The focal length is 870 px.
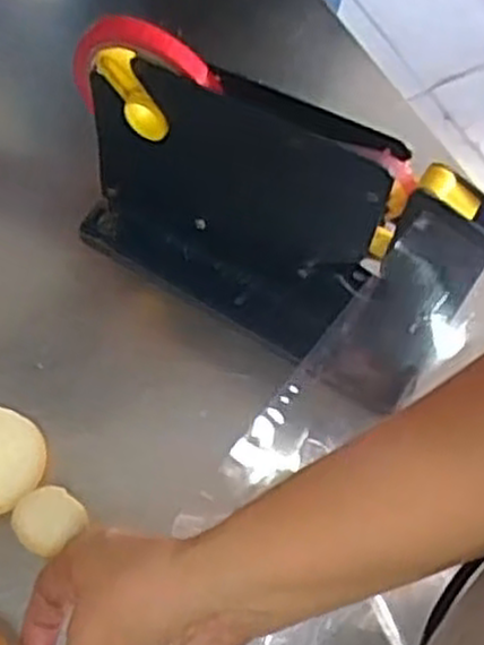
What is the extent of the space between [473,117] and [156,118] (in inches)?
45.31

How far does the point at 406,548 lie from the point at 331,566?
0.028 m

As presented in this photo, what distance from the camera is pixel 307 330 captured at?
50.9 cm

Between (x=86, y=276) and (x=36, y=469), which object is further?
(x=86, y=276)

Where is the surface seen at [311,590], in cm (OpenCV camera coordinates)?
(2.6, 10.0, 32.1)

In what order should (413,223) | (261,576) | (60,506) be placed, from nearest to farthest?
(261,576) < (413,223) < (60,506)

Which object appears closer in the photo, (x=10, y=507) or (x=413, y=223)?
(x=413, y=223)

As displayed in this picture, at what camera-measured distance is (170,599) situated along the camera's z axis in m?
0.327

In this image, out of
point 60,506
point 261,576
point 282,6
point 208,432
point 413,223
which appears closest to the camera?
point 261,576

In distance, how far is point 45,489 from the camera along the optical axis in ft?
1.440

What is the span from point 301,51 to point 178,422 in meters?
0.282

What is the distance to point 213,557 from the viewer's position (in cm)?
32.6

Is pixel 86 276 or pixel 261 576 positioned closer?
pixel 261 576

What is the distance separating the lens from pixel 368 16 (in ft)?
5.151

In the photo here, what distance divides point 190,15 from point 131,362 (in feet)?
0.836

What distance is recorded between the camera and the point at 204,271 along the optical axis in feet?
1.694

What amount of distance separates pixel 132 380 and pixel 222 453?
0.069 metres

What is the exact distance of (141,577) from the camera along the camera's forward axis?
331mm

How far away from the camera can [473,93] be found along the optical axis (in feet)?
4.938

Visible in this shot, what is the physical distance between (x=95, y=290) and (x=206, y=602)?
245 mm

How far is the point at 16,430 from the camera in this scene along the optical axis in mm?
460

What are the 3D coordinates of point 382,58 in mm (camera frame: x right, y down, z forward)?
(235, -443, 1542)

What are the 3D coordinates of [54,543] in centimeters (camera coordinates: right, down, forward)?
(-9.7, 11.4, 43.5)
